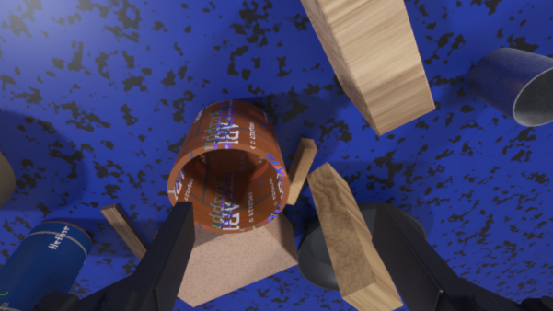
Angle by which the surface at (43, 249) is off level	90 degrees
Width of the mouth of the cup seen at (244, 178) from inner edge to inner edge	6 cm
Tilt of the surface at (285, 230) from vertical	0 degrees
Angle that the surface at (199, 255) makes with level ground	0 degrees
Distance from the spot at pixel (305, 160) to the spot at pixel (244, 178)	5 cm
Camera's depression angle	54 degrees
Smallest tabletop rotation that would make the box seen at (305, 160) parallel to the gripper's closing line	77 degrees
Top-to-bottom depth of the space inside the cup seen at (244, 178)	5 cm
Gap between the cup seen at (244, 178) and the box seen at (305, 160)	2 cm
